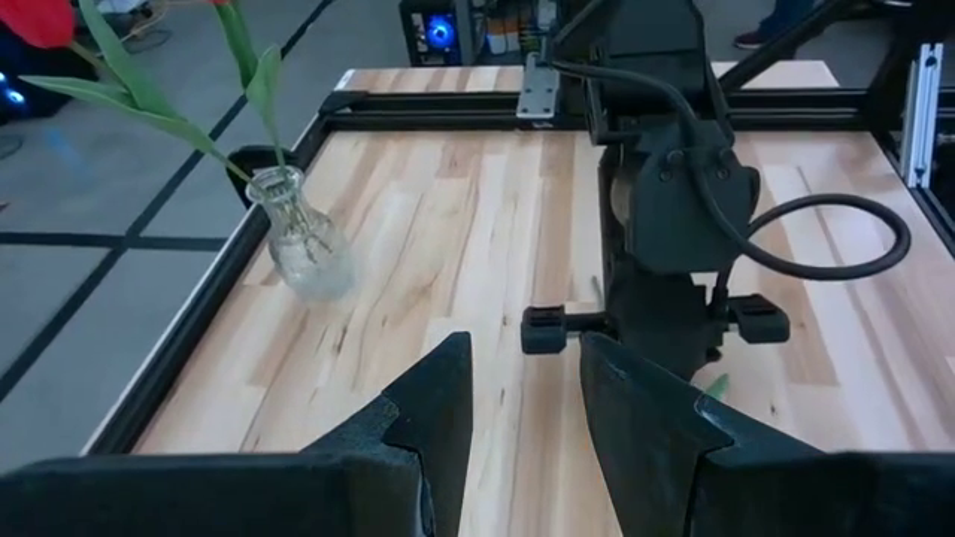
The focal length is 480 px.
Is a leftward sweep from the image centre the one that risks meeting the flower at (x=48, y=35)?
Yes
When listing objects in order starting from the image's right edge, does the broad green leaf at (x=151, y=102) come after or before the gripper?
After
